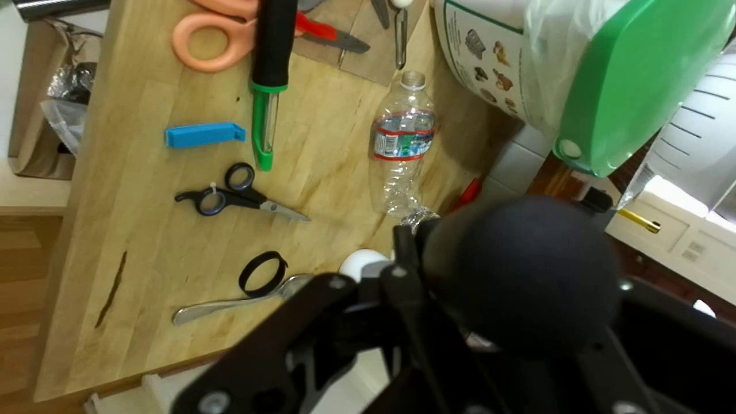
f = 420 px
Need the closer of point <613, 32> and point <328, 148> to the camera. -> point <613, 32>
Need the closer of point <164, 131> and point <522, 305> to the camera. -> point <522, 305>
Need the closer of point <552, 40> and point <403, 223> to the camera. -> point <552, 40>
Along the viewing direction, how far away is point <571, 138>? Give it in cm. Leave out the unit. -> 40.0
